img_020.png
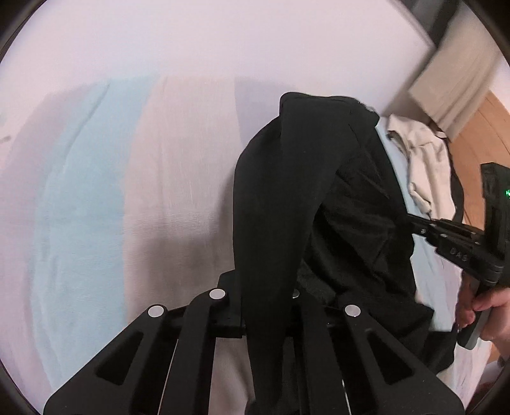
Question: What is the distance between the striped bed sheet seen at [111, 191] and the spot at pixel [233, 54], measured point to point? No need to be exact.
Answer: 36 centimetres

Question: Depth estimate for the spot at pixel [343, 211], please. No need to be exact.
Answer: 19 centimetres

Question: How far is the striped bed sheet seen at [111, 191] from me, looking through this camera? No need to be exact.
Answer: 18 centimetres

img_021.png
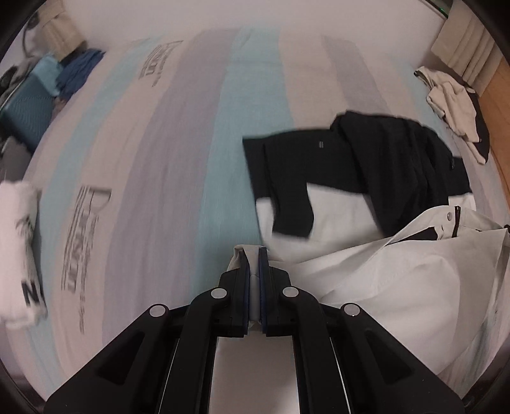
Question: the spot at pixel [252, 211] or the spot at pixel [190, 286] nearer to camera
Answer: the spot at pixel [190, 286]

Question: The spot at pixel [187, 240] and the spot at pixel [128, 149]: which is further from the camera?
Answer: the spot at pixel [128, 149]

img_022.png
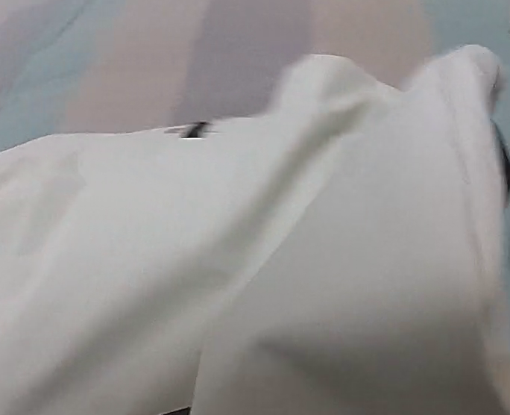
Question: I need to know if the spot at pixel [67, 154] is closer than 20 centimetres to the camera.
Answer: no

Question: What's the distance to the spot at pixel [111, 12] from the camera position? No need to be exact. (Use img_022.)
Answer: 68 centimetres

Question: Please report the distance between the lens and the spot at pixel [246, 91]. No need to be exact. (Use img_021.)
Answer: 38 centimetres

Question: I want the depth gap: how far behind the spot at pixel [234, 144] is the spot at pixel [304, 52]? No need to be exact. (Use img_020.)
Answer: 8 centimetres

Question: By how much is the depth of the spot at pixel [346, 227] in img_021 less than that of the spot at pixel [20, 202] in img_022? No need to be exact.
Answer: 10 centimetres

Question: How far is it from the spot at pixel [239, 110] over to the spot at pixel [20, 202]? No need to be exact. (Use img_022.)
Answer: 23 centimetres

